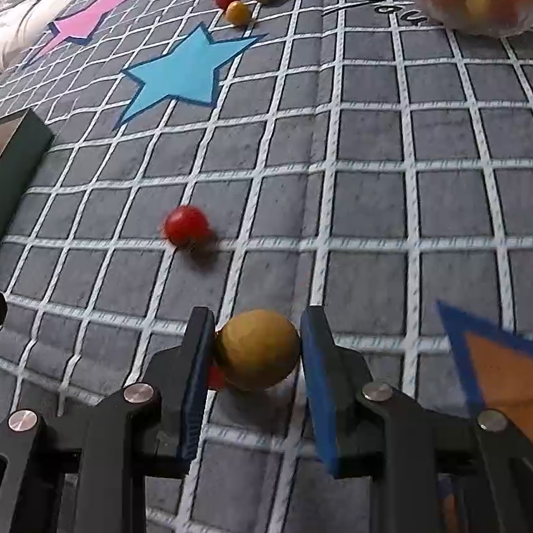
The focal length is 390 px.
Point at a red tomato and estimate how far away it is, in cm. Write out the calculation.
Position in the image: (186, 225)
Opposite edges: (164, 232), (206, 218)
Span in pixels = sqrt((206 - 164)^2 + (232 - 218)^2) = 44 px
True span: about 2.1 cm
Depth = focal length * true span / span in pixels = 390 * 2.1 / 44 = 18.6 cm
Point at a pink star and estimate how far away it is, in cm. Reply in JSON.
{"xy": [76, 28], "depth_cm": 47.6}
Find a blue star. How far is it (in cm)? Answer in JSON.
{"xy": [186, 74], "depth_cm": 28.3}
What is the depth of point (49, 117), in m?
0.33
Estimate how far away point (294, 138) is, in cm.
20.9
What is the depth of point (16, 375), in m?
0.18
